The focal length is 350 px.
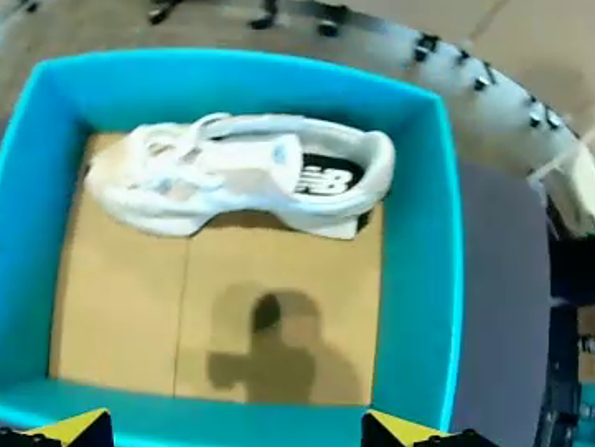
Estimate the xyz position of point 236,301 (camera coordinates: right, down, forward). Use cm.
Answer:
(-6.0, 7.7, 33.5)

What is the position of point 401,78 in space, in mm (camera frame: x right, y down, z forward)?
(514, -710, 1528)

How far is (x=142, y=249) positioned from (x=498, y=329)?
453mm

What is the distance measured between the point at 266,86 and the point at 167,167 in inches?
4.59

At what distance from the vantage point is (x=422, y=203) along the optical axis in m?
0.308

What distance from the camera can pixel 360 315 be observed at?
1.170 feet

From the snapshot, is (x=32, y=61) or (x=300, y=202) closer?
(x=300, y=202)

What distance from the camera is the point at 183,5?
1.444 meters

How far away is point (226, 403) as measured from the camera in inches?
11.70

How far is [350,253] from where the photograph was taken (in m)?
0.374

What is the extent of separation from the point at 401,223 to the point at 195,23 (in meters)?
1.538

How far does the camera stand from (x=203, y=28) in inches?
55.48

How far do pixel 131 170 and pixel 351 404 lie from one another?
1.047ft

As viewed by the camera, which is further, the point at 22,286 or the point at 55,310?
the point at 55,310

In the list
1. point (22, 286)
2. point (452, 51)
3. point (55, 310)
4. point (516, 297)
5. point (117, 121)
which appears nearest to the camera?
point (22, 286)

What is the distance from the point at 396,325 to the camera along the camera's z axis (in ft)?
1.056

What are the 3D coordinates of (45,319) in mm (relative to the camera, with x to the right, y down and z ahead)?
(-256, 89, 276)

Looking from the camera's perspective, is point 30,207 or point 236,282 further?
point 236,282

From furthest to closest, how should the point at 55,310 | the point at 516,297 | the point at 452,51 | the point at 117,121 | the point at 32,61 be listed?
the point at 452,51
the point at 32,61
the point at 516,297
the point at 117,121
the point at 55,310

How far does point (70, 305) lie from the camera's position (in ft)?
0.978

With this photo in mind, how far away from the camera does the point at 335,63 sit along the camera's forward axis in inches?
57.90

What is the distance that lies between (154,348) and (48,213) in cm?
17.8

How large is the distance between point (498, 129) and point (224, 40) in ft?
4.640
